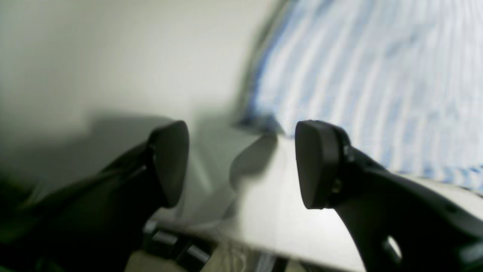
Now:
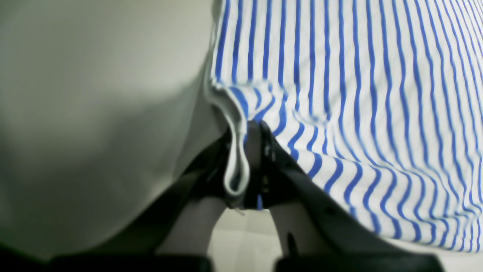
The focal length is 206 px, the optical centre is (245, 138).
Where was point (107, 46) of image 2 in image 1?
out of view
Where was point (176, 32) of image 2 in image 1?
out of view
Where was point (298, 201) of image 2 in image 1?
on the gripper
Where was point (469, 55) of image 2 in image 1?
out of view
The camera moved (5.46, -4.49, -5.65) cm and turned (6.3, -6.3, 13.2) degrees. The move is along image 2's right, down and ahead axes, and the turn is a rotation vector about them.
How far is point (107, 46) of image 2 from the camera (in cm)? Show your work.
Match in image 1: out of view, so can't triangulate
Estimated depth: about 21.4 cm
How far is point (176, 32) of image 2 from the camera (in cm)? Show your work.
Match in image 1: out of view, so can't triangulate
Estimated depth: about 22.1 cm
